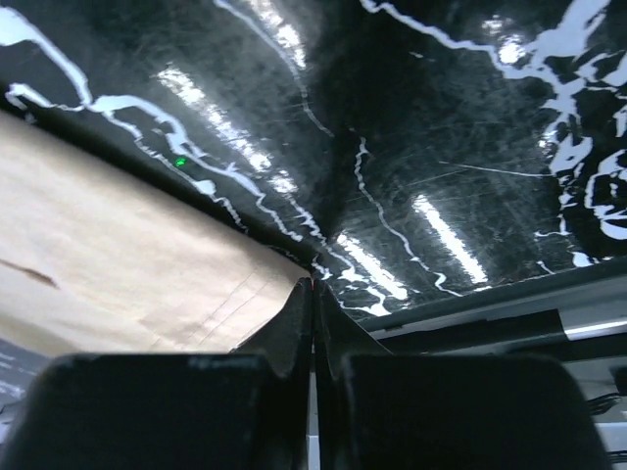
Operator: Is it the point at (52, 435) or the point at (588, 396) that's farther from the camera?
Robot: the point at (588, 396)
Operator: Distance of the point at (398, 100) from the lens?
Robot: 10.0 cm
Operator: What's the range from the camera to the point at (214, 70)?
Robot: 10.1 cm
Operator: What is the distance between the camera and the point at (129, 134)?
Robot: 12.2 cm
